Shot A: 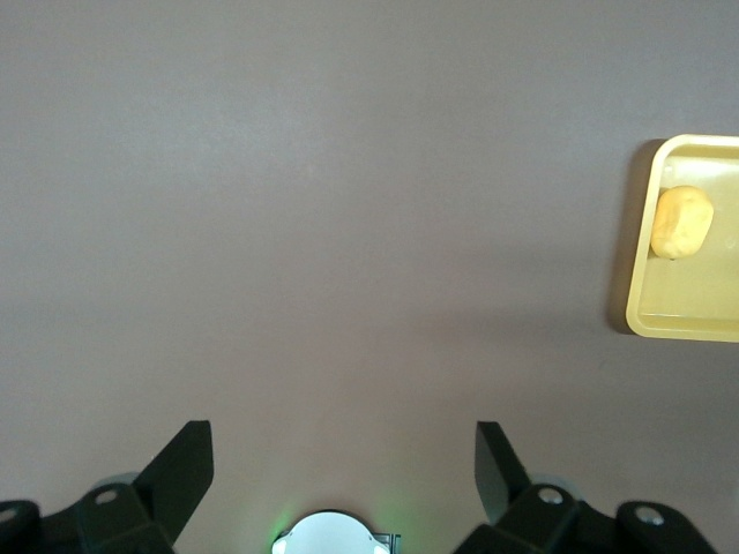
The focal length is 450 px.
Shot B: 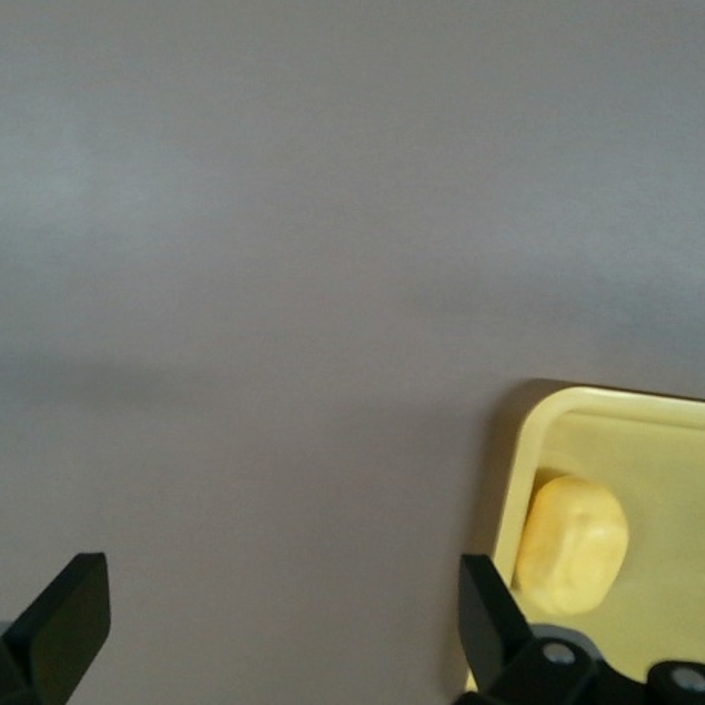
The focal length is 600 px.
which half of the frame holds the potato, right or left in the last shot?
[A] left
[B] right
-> [B] right
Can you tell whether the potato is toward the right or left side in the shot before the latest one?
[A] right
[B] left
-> [A] right
